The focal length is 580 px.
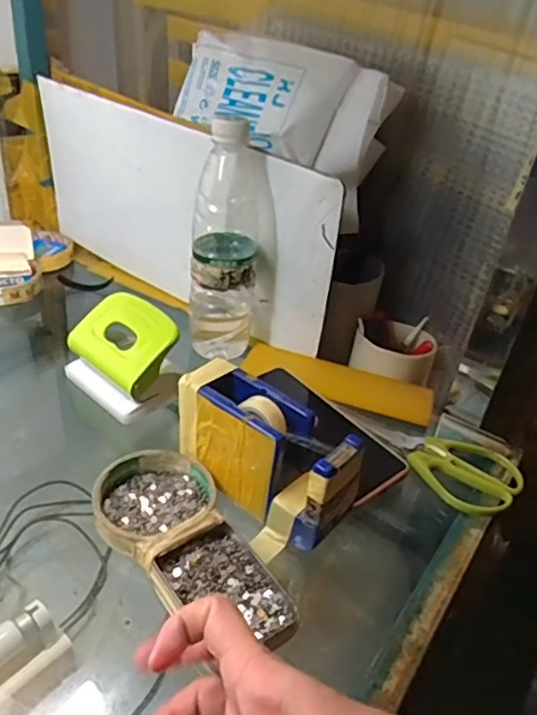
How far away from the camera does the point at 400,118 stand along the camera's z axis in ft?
1.903

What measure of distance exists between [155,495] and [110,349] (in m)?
0.147

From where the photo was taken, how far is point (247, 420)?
391mm

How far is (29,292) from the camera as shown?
26.16 inches

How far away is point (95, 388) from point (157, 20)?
21.49 inches

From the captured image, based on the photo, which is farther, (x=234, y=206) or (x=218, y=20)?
(x=218, y=20)

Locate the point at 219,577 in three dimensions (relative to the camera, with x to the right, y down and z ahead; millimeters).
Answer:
(-31, 141, 372)

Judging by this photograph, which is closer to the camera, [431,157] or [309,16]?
[431,157]

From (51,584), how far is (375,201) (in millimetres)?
510

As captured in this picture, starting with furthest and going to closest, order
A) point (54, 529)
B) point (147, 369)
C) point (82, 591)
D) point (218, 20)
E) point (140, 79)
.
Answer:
point (140, 79) > point (218, 20) > point (54, 529) > point (82, 591) > point (147, 369)

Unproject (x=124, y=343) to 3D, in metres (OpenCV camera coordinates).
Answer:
(-0.128, -0.012, 0.515)

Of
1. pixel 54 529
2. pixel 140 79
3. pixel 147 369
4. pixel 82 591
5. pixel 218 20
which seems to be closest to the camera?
pixel 147 369

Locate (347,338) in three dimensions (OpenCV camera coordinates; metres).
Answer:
(0.084, -0.020, 0.621)

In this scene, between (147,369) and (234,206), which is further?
(234,206)

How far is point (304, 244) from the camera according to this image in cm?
54.6

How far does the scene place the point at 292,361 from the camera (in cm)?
60.2

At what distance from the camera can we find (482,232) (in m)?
0.555

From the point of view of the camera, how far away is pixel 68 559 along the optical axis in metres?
0.578

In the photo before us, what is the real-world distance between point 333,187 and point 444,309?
19.9cm

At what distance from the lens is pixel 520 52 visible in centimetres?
49.8

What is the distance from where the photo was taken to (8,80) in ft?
2.298

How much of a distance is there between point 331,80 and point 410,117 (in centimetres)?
9.0

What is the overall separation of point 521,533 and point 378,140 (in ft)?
4.054
